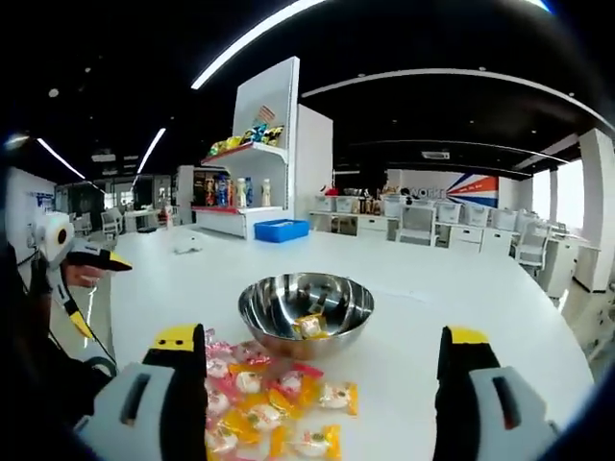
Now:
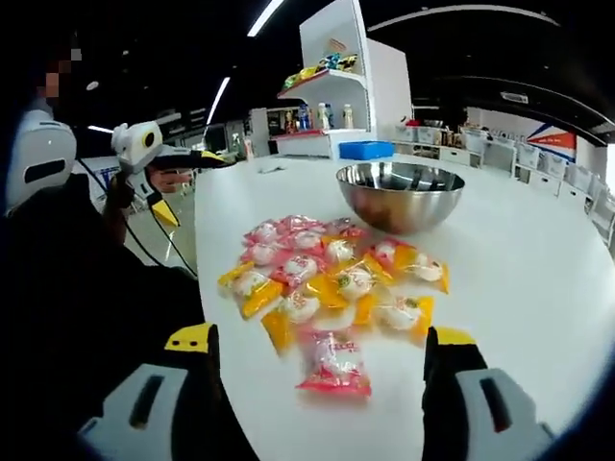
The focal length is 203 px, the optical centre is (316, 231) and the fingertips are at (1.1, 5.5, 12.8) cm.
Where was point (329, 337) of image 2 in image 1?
out of view
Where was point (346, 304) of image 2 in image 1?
[260, 437]
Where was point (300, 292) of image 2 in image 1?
[217, 430]
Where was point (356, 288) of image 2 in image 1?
[266, 425]
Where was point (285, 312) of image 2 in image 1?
[210, 447]
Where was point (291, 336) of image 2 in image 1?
out of view
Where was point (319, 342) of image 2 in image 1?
out of view
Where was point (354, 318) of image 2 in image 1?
[269, 449]
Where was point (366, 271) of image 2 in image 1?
[273, 408]
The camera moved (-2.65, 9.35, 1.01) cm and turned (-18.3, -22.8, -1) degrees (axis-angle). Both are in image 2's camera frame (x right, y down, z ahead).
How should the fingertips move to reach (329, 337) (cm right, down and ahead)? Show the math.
Match in image 1: out of view, so can't triangulate
Depth ≈ 13.7 cm
Right of the camera ≈ 0.9 cm
Down from the camera ≈ 8.0 cm
From the fingertips = (right, down, depth) - fingertips = (0.9, 8.0, 13.7) - (1.1, 5.5, 12.8) = (-0.2, 2.5, 0.9) cm
Between the fingers? no
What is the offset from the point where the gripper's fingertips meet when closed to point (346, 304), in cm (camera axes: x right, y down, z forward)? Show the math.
Match in image 1: (260, 437)
Lens distortion: too large to triangulate
Depth ≈ 17.8 cm
Right of the camera ≈ 2.8 cm
Down from the camera ≈ 6.9 cm
From the fingertips = (right, down, depth) - fingertips = (2.8, 6.9, 17.8) - (1.1, 5.5, 12.8) = (1.7, 1.4, 5.0) cm
Between the fingers? no
